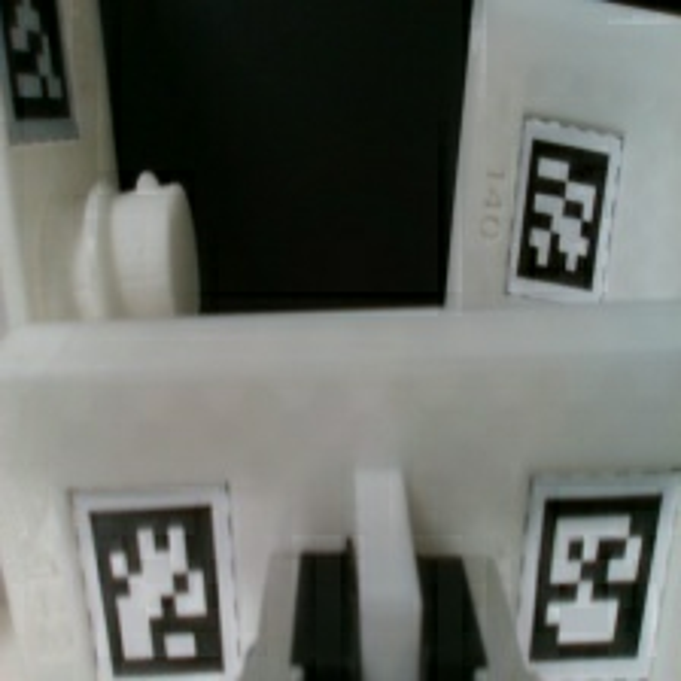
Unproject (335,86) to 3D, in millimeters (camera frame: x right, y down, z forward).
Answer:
(-3, -38, 131)

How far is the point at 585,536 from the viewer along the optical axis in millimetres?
77

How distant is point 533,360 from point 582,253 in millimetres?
64

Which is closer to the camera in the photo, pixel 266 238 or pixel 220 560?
pixel 220 560

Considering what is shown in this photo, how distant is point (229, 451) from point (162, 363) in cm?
1.2

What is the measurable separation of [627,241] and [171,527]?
114mm

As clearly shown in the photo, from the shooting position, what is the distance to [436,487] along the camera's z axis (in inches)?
2.94

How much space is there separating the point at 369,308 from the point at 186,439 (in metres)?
0.08

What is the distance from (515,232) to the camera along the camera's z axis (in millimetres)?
123

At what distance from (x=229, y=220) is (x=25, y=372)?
7.1 centimetres

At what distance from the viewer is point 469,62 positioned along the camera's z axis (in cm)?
12.5

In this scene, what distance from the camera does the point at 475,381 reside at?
0.234 feet

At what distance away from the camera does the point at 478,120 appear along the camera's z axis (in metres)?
0.12

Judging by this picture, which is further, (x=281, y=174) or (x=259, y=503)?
(x=281, y=174)

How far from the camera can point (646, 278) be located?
12.5 cm

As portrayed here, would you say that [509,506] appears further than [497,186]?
No

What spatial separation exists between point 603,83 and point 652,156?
0.66 inches

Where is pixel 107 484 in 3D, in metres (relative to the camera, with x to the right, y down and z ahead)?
(-0.036, 0.013, 0.073)

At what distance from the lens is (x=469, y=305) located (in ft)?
0.41

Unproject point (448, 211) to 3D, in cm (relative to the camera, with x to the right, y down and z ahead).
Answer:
(2.9, -2.0, 13.6)

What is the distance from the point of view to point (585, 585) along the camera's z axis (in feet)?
0.26
